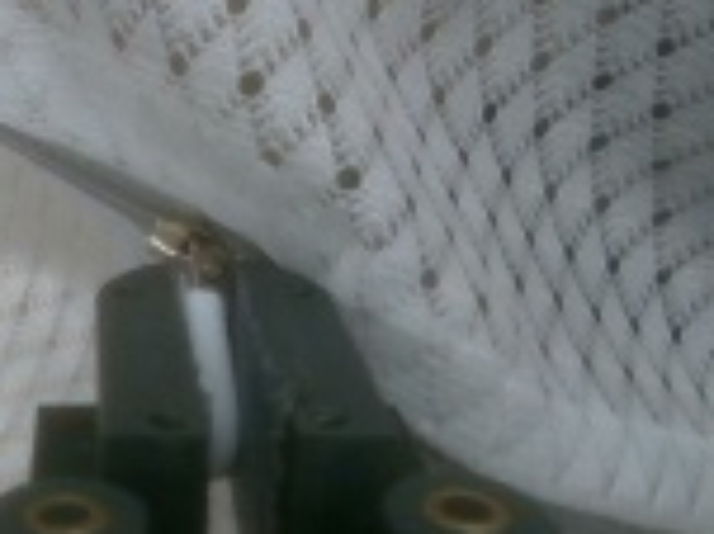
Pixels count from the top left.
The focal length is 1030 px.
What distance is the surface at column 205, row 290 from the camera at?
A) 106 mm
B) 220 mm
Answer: A
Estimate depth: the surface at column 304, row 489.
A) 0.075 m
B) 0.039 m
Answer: A
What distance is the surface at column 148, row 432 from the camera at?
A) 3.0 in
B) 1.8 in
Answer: A
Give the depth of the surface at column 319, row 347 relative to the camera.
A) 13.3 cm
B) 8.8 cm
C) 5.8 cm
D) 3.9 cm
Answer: B
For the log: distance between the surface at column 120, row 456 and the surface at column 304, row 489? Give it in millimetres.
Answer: 14 mm
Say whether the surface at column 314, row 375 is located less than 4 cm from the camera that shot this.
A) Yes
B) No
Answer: B
